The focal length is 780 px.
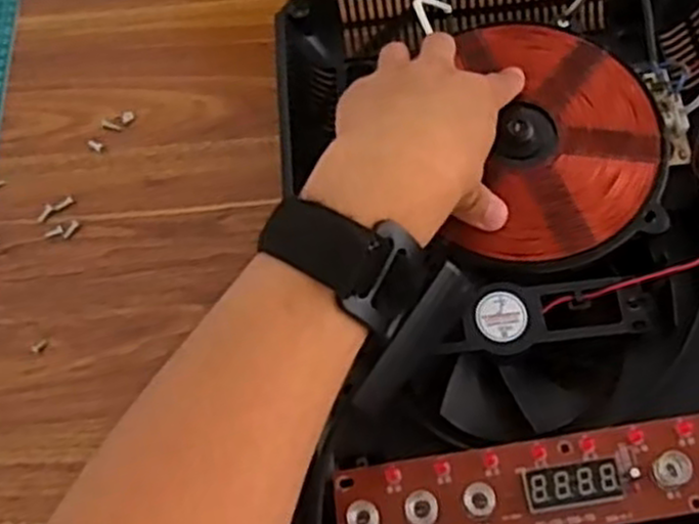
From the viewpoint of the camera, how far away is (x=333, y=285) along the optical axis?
0.261 metres

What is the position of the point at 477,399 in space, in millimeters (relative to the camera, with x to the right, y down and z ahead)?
(64, 67, 395)

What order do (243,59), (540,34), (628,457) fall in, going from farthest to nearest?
1. (243,59)
2. (540,34)
3. (628,457)

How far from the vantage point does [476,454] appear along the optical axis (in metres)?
0.362

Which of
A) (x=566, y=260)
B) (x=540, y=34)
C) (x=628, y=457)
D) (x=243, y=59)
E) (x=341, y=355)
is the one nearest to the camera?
(x=341, y=355)

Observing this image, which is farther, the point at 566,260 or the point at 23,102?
the point at 23,102

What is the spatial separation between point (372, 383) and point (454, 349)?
8.3cm

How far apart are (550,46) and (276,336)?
0.279 metres

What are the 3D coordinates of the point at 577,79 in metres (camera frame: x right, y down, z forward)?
(0.133, -0.106, 0.434)

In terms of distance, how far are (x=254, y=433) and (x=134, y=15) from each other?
0.405 meters

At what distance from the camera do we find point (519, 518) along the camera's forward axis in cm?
35.2

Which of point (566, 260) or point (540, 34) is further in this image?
point (540, 34)

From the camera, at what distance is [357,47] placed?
501 millimetres

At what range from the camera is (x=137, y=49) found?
0.542m

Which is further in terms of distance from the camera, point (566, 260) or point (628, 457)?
point (566, 260)

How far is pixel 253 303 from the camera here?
265 millimetres

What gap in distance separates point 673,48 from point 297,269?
32.7cm

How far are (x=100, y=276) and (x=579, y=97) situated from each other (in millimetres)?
301

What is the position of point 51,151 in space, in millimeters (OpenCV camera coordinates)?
(-194, -74, 514)

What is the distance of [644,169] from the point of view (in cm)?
40.5

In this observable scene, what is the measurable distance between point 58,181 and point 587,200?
12.91 inches

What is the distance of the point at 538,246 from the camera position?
1.307 ft

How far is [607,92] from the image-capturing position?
42.8 centimetres
